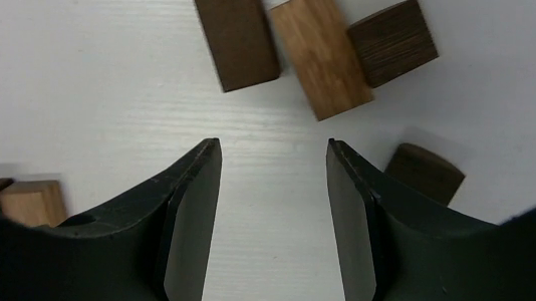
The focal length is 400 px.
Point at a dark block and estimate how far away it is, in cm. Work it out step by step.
Pixel: (233, 25)
Edge pixels: (204, 34), (266, 15)
Apparent span = sqrt((266 - 204)^2 + (34 - 15)^2) = 65 px
Physical span: about 3.1 cm
Distance from the camera = focal length * physical span / apparent span = 400 * 3.1 / 65 = 19.1 cm
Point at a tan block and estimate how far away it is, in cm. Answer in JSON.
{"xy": [319, 51], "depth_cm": 18.4}
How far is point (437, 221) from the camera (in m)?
0.071
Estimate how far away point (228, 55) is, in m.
0.192
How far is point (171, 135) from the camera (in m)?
0.219
